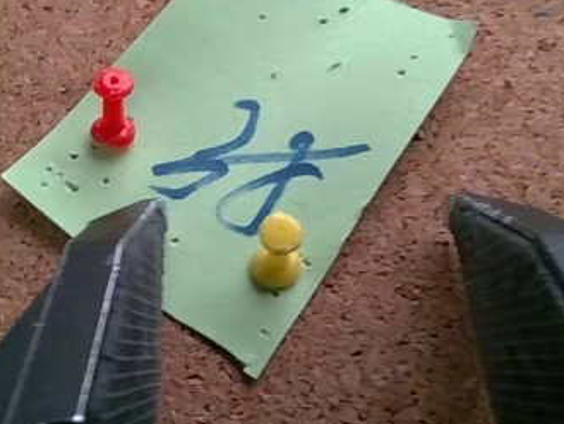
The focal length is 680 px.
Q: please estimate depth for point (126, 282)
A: ~83 mm
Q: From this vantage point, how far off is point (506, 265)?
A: ~91 mm
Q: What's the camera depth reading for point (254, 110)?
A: ~118 mm
